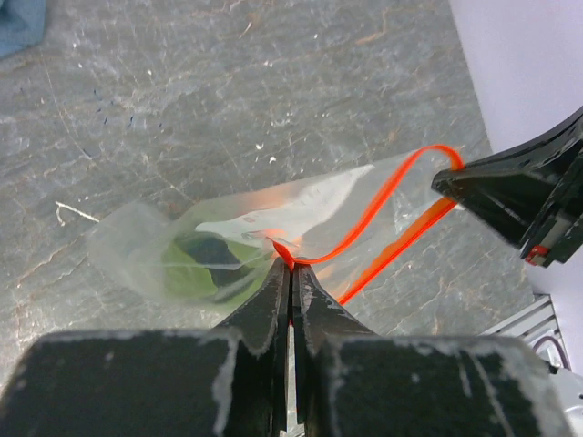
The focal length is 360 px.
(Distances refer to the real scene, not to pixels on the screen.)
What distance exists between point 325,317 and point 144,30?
0.474m

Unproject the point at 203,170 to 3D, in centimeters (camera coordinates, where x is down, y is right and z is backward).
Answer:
(-5.8, -11.6, -43.9)

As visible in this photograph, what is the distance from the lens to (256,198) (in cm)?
46.6

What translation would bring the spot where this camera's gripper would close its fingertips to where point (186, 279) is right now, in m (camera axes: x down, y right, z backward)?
(0.051, -0.125, -0.259)

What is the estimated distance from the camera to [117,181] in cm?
39.2

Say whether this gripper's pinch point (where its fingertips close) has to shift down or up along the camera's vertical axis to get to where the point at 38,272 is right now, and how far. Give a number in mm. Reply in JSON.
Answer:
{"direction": "down", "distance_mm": 35}

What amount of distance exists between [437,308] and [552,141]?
0.425 metres

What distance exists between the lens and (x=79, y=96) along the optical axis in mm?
388

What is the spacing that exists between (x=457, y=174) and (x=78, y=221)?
365 mm

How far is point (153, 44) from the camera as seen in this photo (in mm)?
436

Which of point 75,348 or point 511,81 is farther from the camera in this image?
point 511,81

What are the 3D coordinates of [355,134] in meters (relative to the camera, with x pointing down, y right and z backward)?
(-0.132, 0.093, -0.562)

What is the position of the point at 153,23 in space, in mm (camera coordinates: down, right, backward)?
(-244, -180, -440)

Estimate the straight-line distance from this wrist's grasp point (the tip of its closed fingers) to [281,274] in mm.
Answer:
30

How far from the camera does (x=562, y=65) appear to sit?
2.043ft

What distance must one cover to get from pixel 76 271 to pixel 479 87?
31.24 inches

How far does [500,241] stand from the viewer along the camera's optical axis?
2.262ft

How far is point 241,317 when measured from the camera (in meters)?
0.085

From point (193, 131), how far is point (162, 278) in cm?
18.2

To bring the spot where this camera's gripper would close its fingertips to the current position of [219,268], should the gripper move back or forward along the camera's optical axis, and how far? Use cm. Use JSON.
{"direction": "forward", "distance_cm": 27.8}

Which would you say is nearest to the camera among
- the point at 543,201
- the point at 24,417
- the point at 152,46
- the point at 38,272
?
the point at 24,417

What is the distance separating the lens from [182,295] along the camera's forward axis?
0.404 m

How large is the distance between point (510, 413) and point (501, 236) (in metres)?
0.264

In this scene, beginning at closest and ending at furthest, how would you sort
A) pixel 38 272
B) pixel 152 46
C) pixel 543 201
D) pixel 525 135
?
pixel 543 201, pixel 38 272, pixel 152 46, pixel 525 135

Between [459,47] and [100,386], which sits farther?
[459,47]

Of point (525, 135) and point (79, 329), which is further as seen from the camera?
point (525, 135)

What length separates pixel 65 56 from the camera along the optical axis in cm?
38.8
